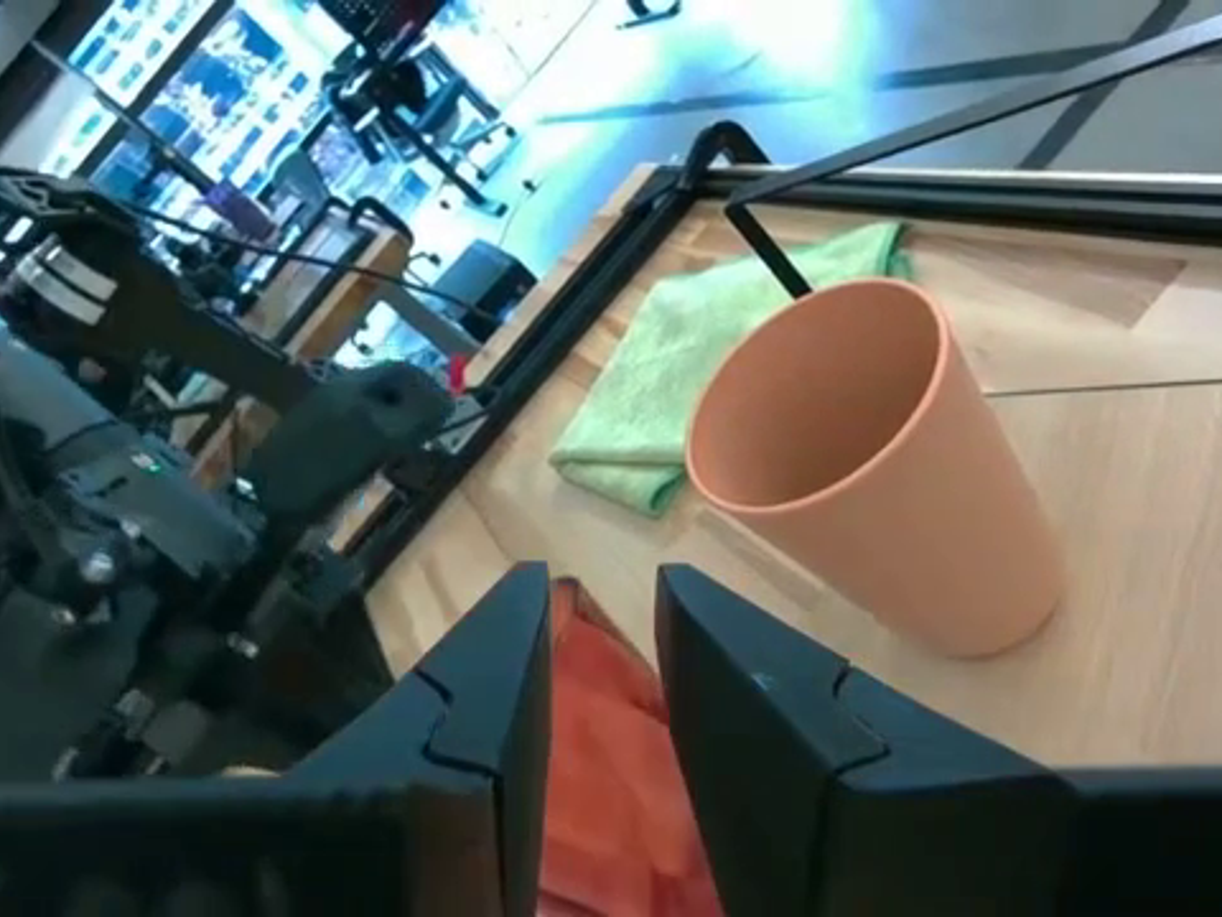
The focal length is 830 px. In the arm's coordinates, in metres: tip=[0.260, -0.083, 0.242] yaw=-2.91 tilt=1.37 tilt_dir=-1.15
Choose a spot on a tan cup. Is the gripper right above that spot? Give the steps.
Tan cup: at (879, 472)
Going straight down, the gripper lands: below the image
Offset right in the image ~ 0.022 m
Offset up in the image ~ 0.090 m
Image right, in the arm's axes = (cos(yaw), sin(yaw)) = (cos(-2.91), sin(-2.91)) = (-0.973, -0.230)
Image up, in the arm's axes = (-sin(yaw), cos(yaw)) = (0.230, -0.973)
Move = offset right * image right + offset up * image up = 0.022 * (-0.973, -0.230) + 0.090 * (0.230, -0.973) = (-0.001, -0.093) m
New position = tip + move = (0.260, -0.083) + (-0.001, -0.093) = (0.259, -0.176) m
Length of the move = sqrt((-0.001)**2 + (-0.093)**2) = 0.093 m
Lined up (within 0.02 m)? 0.093 >= 0.02, so no
